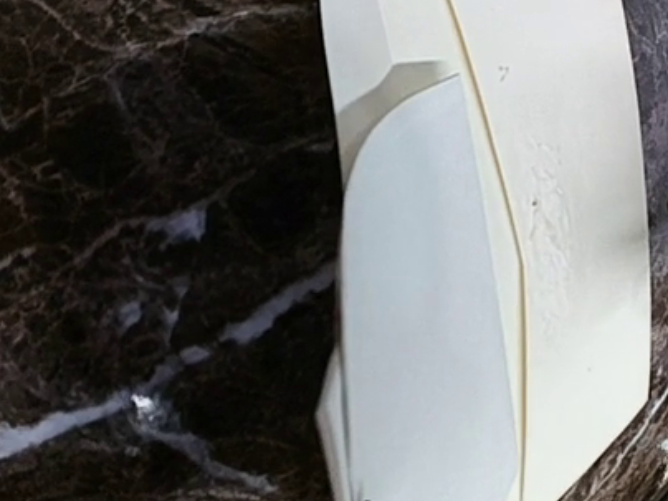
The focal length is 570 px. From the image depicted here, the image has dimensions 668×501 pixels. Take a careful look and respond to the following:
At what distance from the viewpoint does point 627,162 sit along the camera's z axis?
185mm

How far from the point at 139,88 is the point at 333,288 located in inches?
2.27

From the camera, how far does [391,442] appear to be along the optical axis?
0.133m

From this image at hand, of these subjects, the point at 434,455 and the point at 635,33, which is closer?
the point at 434,455

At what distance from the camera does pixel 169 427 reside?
0.105 m

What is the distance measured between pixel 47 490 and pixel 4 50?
0.260 feet

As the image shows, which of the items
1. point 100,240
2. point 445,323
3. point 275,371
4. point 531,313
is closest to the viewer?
point 100,240

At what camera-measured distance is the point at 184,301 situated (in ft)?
0.339

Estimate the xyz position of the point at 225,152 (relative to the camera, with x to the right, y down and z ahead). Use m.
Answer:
(-0.020, -0.018, 0.103)

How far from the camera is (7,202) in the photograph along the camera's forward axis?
0.082m

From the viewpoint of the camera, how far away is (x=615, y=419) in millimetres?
215

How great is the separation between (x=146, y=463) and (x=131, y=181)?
0.181ft

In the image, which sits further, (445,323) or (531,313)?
(531,313)

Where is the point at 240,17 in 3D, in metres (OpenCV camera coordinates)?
(-0.018, -0.044, 0.099)

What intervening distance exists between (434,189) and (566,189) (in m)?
0.058

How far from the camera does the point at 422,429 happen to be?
0.139 metres

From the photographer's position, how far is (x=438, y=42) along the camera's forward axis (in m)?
0.126

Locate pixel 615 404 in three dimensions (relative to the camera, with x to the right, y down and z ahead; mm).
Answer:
(117, 65, 212)

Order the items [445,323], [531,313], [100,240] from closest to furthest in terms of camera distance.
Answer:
[100,240] → [445,323] → [531,313]

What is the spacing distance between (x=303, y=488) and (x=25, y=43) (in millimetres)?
110

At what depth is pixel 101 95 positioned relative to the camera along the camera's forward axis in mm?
88

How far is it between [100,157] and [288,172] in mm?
37

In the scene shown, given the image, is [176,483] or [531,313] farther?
[531,313]
